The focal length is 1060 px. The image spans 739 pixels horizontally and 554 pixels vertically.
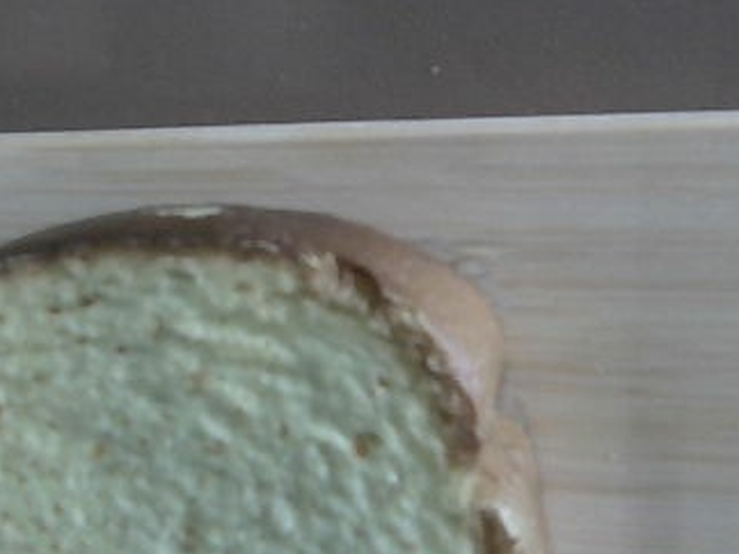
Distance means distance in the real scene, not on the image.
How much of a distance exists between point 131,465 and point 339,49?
0.073 meters

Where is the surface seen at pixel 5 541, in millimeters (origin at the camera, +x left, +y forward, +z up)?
(54, 162, -39)

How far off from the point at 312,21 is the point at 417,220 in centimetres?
4.0

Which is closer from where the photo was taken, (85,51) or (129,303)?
(129,303)

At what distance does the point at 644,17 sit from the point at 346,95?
0.163 feet

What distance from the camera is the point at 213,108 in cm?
18.1

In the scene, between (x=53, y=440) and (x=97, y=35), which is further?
(x=97, y=35)

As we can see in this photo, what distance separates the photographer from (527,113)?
16.8 cm

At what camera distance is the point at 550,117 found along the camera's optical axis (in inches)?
6.09

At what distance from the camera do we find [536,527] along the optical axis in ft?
0.518

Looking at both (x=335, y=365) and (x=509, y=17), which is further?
(x=509, y=17)

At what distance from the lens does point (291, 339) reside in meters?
0.145

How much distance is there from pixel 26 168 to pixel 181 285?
0.044 metres

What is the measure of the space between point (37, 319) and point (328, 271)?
1.73 inches

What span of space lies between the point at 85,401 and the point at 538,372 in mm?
66

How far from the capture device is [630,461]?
16.0 centimetres

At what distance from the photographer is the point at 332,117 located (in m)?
0.176

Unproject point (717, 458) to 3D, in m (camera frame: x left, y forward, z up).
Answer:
(-0.051, 0.157, -0.026)

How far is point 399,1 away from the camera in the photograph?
0.555ft

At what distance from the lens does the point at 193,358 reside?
0.149m

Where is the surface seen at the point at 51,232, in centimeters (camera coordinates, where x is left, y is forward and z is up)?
(4.7, 15.7, 0.7)
